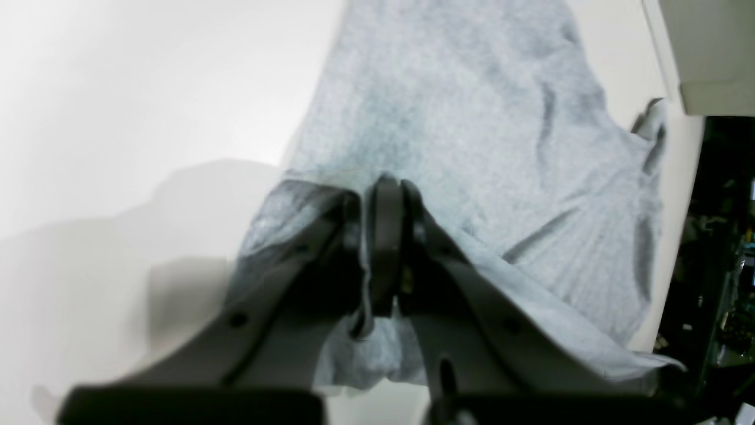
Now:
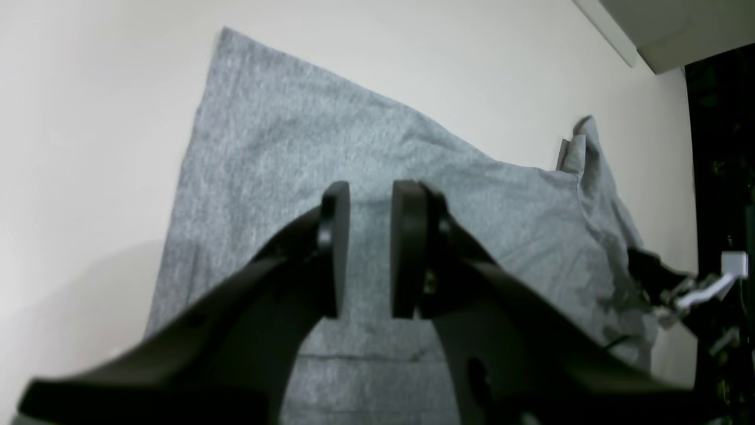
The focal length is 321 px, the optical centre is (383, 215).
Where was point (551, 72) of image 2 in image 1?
[603, 98]
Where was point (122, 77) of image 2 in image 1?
out of view
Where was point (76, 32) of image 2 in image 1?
out of view
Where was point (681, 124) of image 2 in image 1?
[688, 177]
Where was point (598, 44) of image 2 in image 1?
[651, 74]
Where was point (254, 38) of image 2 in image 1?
out of view
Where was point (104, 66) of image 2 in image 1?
out of view
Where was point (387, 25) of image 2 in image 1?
out of view
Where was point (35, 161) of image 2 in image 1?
out of view
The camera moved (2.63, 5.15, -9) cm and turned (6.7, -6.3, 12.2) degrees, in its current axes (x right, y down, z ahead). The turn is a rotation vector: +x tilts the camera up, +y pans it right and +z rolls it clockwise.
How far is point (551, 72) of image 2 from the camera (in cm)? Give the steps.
In image 1: (603, 98)
Lens distortion: small
Corrected for the turn = (603, 98) rotated by (-6.7, 6.3, -12.2) degrees = (619, 83)
Shift in x = 619 - 551 = 68 px
Pixels from centre = 619 - 383 = 236 px
Depth = (focal length × move right - pixels from centre × move ahead) / shift = (321 × 2.63 - 236 × (-9)) / 68 = (844.23 - (-2124)) / 68 = 2968.23 / 68 = 43.7 cm
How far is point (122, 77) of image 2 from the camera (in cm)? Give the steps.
In image 1: out of view, so can't triangulate
Estimated depth ≈ 19.2 cm
